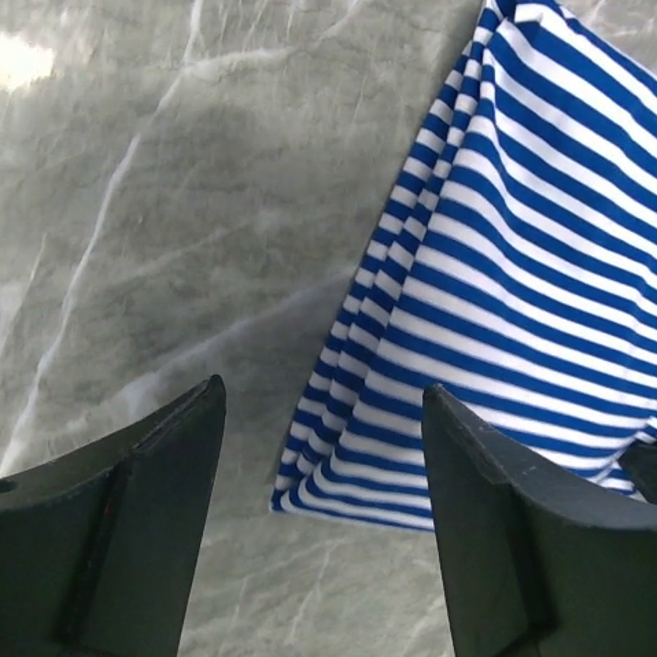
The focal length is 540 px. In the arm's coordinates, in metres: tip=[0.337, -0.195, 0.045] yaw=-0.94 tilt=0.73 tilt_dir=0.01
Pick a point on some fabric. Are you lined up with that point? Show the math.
Fabric: pixel (575, 253)
Spot straight below the gripper: (279, 357)
Offset right in the image ≈ 0.099 m
Offset up in the image ≈ 0.033 m
Image right, in the arm's axes = (cos(yaw), sin(yaw)) = (cos(-0.94), sin(-0.94)) = (0.590, -0.808)
Image up, in the arm's axes = (-sin(yaw), cos(yaw)) = (0.808, 0.590)
Move = offset right × image right + offset up × image up = 0.099 × (0.590, -0.808) + 0.033 × (0.808, 0.590) = (0.085, -0.061) m
Target = tip + move = (0.337, -0.195) + (0.085, -0.061) = (0.422, -0.256) m
Length of the move = √(0.085² + (-0.061)²) = 0.105 m
Lined up (within 0.02 m)? 0.105 ≥ 0.02, so no
